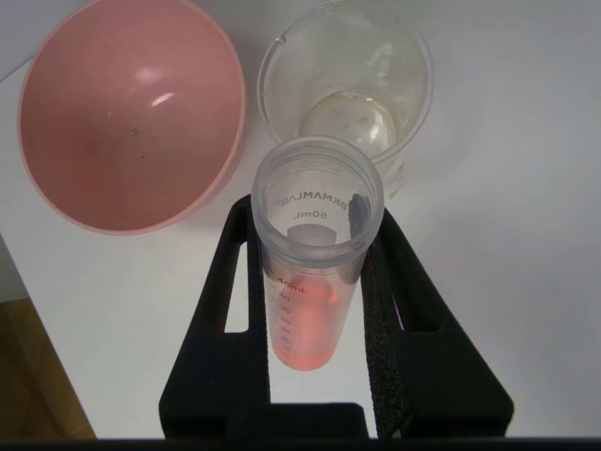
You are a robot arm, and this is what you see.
the pink bowl @ column 128, row 113 z distance from camera	11.7 inches.
larger camera distance the spot at column 32, row 171 or the spot at column 116, row 163	The spot at column 116, row 163.
depth reading for the spot at column 131, row 125	11.8 inches.
range the pink bowl @ column 128, row 113 to the spot at column 195, row 72	2.4 inches.
range to the spot at column 367, row 104	11.4 inches.
depth at the spot at column 489, row 93	11.0 inches.
